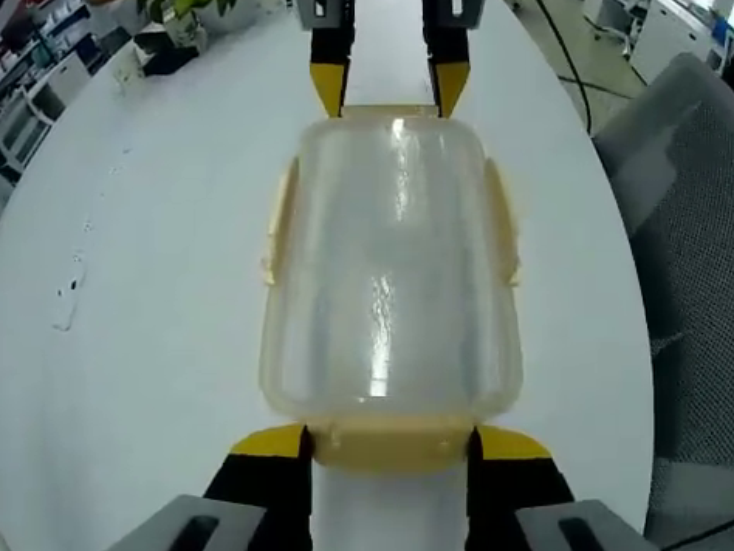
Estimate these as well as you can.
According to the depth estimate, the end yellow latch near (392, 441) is 10.9 cm from the camera.
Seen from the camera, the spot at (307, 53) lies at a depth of 39.6 cm.
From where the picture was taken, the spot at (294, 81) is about 36.3 cm away.
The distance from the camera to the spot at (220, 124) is 34.3 cm.
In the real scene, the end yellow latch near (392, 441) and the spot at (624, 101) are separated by 272.0 cm, point to point.
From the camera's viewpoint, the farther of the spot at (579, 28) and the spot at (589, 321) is the spot at (579, 28).
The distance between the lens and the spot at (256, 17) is 47.6 cm.
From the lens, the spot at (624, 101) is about 158.0 cm away.
